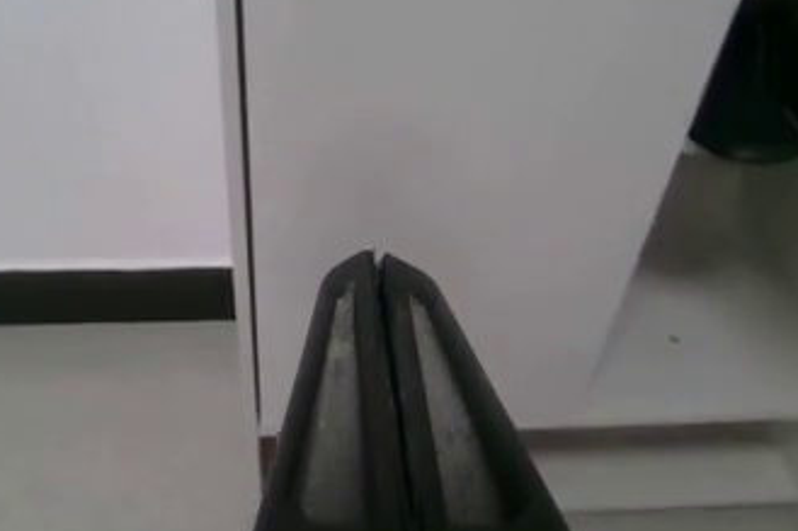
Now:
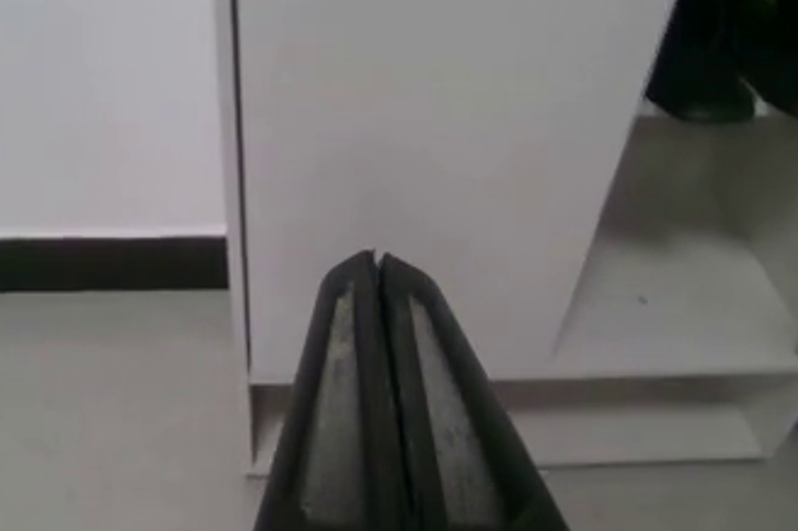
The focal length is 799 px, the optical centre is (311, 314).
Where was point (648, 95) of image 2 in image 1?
[695, 124]
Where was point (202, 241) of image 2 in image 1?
[209, 272]
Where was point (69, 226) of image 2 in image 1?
[71, 258]
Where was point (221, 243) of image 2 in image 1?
[228, 272]
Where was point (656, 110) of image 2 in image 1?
[695, 147]
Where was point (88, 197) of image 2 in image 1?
[91, 228]
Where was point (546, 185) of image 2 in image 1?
[581, 234]
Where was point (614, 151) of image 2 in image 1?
[655, 198]
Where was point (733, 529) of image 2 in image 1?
out of view
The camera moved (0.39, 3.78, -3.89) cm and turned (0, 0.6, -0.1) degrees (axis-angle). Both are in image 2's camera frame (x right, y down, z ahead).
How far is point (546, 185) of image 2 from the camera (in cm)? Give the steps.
Match in image 1: (581, 234)
Lens distortion: small
Without the rotation = (581, 234) rotated by (0, -0.6, 0.1) degrees = (572, 235)
Parallax in y = 235 - 185 = 50 px
Pixels from centre = 235 - 314 = -79 px
Depth = (focal length · move down - pixels from centre · move ahead) / parallax = (799 · 3.78 - (-79) · (-3.89)) / 50 = (3020.22 - 307.31) / 50 = 2712.91 / 50 = 54.3 cm
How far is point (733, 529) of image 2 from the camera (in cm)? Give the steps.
Match in image 1: out of view, so can't triangulate
Depth ≈ 75.4 cm
